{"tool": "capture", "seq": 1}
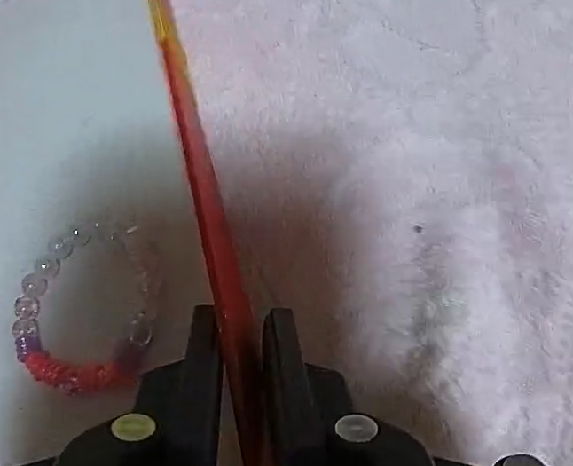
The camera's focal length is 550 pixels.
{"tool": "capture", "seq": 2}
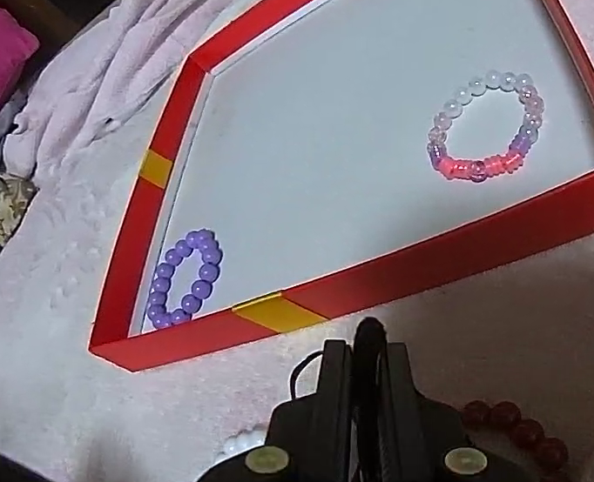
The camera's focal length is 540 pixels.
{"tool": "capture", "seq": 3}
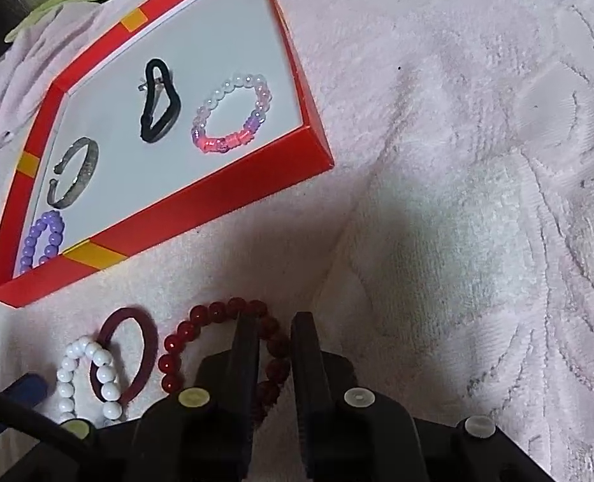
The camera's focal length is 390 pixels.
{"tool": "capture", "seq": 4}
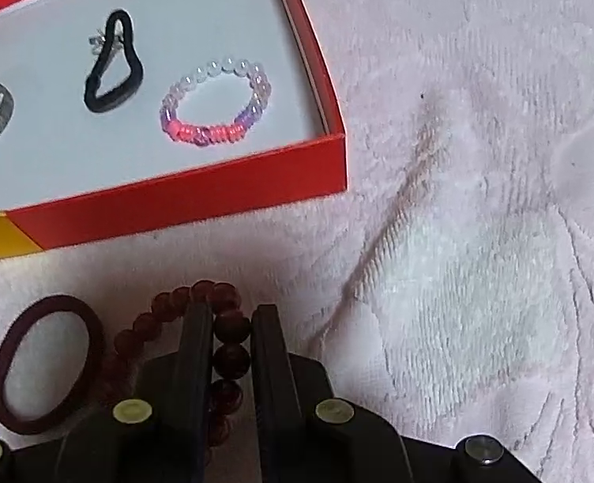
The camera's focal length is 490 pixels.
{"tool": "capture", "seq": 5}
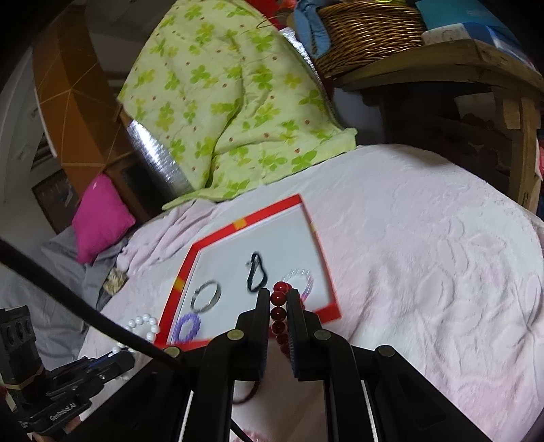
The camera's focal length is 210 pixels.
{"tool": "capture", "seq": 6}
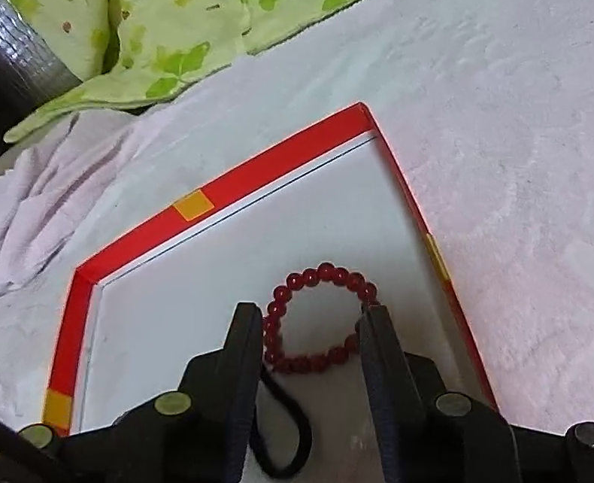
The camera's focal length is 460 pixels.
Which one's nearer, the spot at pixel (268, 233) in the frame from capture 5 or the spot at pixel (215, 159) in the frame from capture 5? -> spot at pixel (268, 233) in the frame from capture 5
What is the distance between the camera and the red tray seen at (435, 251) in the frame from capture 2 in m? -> 0.166
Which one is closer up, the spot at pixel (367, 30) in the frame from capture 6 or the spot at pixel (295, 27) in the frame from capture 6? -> spot at pixel (367, 30) in the frame from capture 6
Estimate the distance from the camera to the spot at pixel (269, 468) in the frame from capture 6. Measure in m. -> 0.196
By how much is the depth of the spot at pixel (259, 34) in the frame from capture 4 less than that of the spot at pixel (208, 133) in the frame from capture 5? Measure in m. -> 0.546
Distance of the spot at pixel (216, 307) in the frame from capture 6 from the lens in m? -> 0.276
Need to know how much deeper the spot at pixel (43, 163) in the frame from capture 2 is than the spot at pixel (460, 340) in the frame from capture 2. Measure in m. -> 0.553
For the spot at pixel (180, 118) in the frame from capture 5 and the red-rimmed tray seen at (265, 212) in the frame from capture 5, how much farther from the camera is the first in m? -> 0.360
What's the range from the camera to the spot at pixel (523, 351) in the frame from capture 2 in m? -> 0.153
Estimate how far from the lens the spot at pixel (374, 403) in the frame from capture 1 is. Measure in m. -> 0.128
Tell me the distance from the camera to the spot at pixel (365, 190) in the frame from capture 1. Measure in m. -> 0.155
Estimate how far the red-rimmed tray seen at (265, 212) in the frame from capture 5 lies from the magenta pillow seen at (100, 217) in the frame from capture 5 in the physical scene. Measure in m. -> 0.820
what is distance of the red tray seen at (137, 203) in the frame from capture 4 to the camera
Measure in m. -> 0.164
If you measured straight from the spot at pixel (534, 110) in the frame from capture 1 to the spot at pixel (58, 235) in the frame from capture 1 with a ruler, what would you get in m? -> 0.154
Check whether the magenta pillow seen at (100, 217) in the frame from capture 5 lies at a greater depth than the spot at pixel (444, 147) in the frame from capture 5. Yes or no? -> Yes
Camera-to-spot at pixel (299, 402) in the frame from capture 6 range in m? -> 0.210
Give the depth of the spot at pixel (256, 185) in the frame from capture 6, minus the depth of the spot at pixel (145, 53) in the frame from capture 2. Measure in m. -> -0.280
